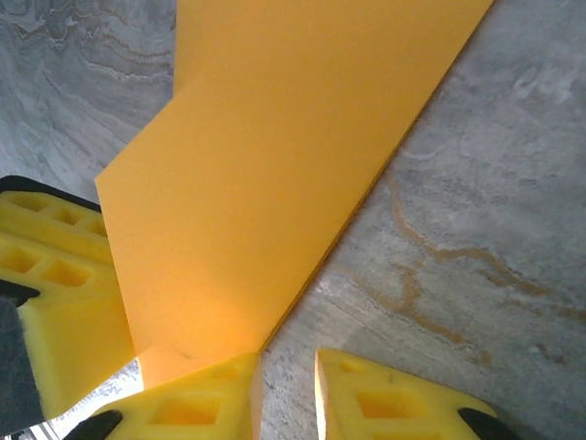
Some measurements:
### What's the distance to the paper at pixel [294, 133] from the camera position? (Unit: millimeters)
About 83 mm

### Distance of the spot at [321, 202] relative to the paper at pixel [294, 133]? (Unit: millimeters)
About 16 mm

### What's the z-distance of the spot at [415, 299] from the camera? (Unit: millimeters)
About 76 mm

